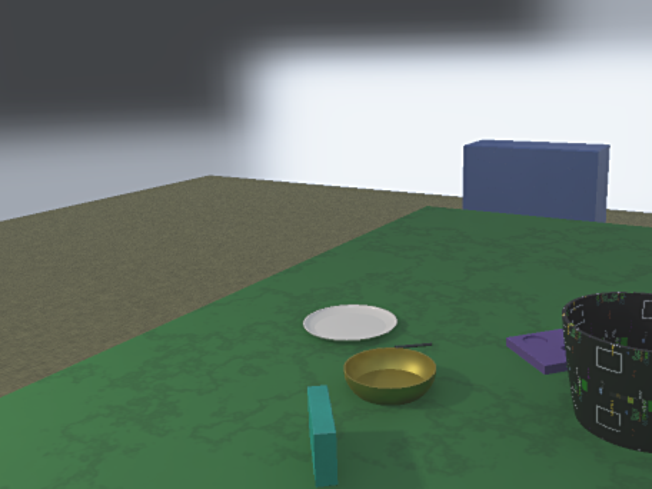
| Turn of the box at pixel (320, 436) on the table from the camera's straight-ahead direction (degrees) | 4 |
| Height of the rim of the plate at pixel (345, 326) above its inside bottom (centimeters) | 0.8 |
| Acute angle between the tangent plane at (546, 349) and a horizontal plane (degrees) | 4 |
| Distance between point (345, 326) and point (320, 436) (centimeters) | 36.9 |
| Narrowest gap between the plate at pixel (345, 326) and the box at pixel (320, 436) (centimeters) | 21.1 |
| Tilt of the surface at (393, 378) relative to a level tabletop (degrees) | 0 |
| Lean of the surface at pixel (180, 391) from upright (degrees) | 90 |
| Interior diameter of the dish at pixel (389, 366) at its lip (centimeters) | 10.2 |
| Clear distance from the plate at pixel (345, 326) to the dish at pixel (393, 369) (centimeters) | 7.2 |
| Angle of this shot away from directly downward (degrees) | 75 |
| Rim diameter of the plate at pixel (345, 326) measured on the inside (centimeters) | 12.9 |
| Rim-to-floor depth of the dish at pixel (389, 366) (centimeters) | 2.3 |
